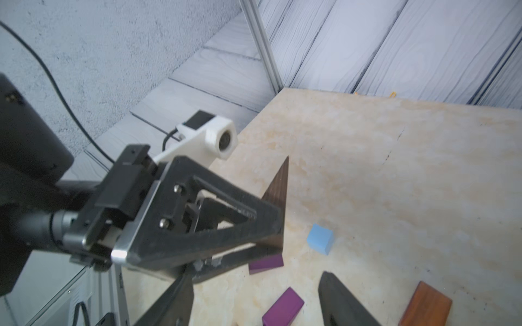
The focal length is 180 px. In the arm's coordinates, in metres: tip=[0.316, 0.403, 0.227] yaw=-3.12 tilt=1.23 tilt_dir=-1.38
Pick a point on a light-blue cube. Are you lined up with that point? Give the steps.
Light-blue cube: pixel (319, 239)
Going straight down, the gripper lands at: (325, 322)
Offset right in the picture ≈ 0.017 m, ignoring height (the point only appears left of the landing spot because of the viewpoint)
Offset up in the picture ≈ 0.089 m
Picture right, in the arm's axes = (cos(yaw), sin(yaw)) = (cos(-3.12), sin(-3.12)) = (-1.000, -0.022)
Picture up, in the arm's axes = (-sin(yaw), cos(yaw)) = (0.022, -1.000)
Move = offset right × picture right + offset up × picture up = 0.017 × (-1.000, -0.022) + 0.089 × (0.022, -1.000) = (-0.015, -0.089) m
New position = tip + move = (0.316, 0.403) + (-0.015, -0.089) = (0.301, 0.314) m
Length of the move = √((-0.015)² + (-0.089)²) = 0.090 m
Lined up (within 0.02 m)? 0.090 ≥ 0.02, so no
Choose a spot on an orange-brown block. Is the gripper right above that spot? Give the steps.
Orange-brown block: pixel (426, 311)
Going straight down, the gripper lands at: (325, 322)
Offset right in the picture ≈ 0.111 m
Offset up in the picture ≈ 0.005 m
Picture right, in the arm's axes = (cos(yaw), sin(yaw)) = (cos(-3.12), sin(-3.12)) = (-1.000, -0.022)
Picture up, in the arm's axes = (-sin(yaw), cos(yaw)) = (0.022, -1.000)
Move = offset right × picture right + offset up × picture up = 0.111 × (-1.000, -0.022) + 0.005 × (0.022, -1.000) = (-0.111, -0.007) m
New position = tip + move = (0.316, 0.403) + (-0.111, -0.007) = (0.205, 0.396) m
Length of the move = √((-0.111)² + (-0.007)²) = 0.111 m
Lined up (within 0.02 m)? 0.111 ≥ 0.02, so no
